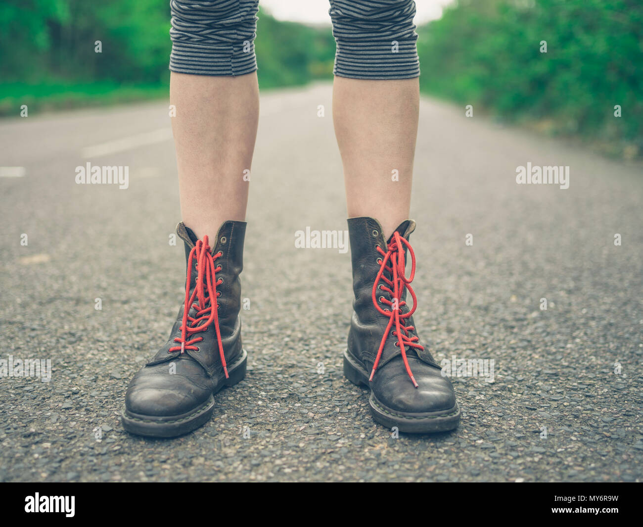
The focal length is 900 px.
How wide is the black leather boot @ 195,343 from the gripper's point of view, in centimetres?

10.3 centimetres

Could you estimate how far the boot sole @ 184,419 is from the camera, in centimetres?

108.8 centimetres

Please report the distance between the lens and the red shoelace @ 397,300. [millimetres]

1168 millimetres

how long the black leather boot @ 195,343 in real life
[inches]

11.6 inches

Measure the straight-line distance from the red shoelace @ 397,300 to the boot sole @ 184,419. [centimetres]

31.0 centimetres

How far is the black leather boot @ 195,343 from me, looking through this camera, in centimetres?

116.3 centimetres

